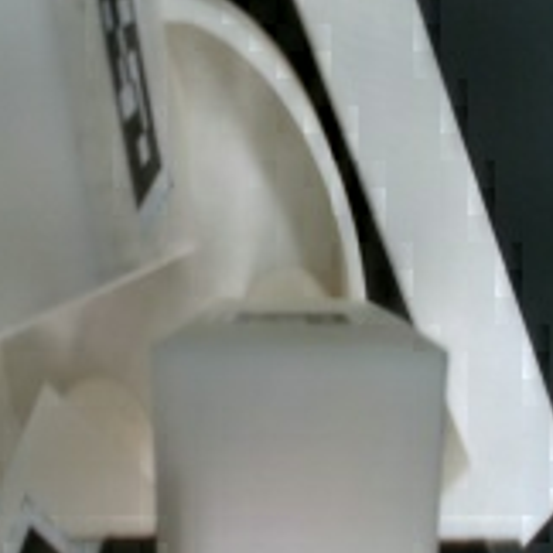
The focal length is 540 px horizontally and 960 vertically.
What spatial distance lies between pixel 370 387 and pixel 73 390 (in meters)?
0.11

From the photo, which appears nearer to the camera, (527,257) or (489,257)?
(489,257)

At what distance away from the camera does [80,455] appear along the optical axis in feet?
0.44

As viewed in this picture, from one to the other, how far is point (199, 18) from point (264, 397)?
0.07m

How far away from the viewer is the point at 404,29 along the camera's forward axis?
0.12 meters

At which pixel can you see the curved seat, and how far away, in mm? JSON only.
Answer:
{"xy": [237, 172], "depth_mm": 147}

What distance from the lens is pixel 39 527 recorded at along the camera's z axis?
0.12 metres

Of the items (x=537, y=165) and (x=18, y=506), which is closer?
(x=18, y=506)

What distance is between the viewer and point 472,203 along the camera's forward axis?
0.405 feet

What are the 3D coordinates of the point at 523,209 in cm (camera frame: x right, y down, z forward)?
(7.0, -1.1, 15.6)

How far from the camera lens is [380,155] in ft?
0.40

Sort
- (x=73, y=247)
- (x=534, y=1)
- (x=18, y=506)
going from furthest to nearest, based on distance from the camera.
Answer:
(x=534, y=1), (x=18, y=506), (x=73, y=247)

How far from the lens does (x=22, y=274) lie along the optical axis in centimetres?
7.2

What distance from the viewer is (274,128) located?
0.14m

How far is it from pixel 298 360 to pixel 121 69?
4.7 centimetres

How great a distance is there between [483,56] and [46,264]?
0.394 feet

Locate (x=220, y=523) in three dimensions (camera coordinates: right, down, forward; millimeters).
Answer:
(-8, 19, 74)

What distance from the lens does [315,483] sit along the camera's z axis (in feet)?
0.24
